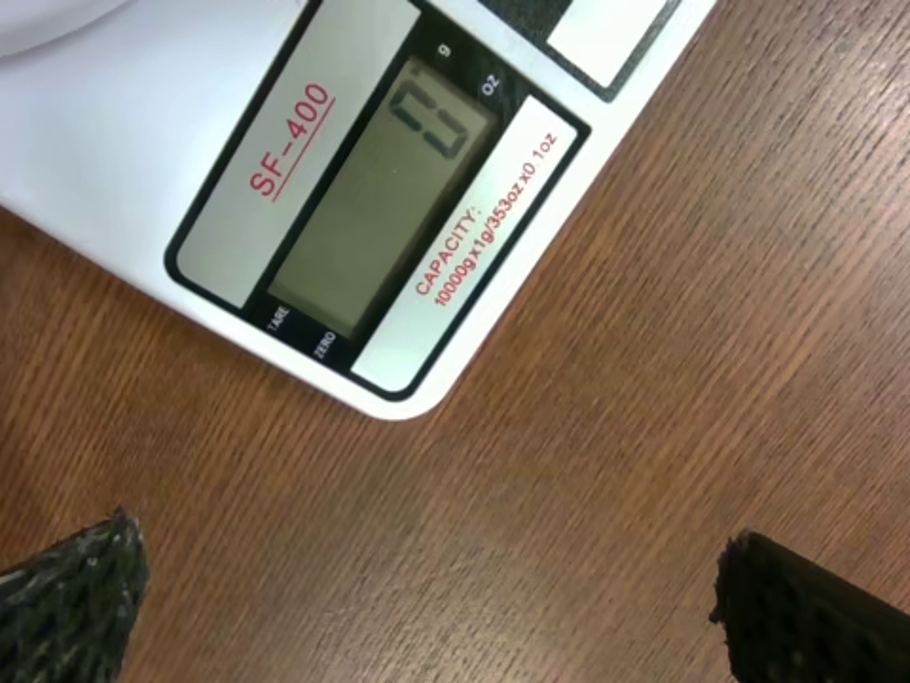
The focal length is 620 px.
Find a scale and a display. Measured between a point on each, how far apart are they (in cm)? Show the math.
Scale: at (313, 162), depth ≈ 11.5 cm
Display: at (423, 141), depth ≈ 11.7 cm
Difference in the image plane ≈ 2.1 cm
Depth difference = 11.7 − 11.5 = 0.2 cm
Straight-line distance = √(difference in the image plane² + depth difference²) = √(2.1² + 0.2²) = 2.1 cm
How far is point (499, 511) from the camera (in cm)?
15.5
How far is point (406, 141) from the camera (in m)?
0.116
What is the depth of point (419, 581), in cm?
15.8
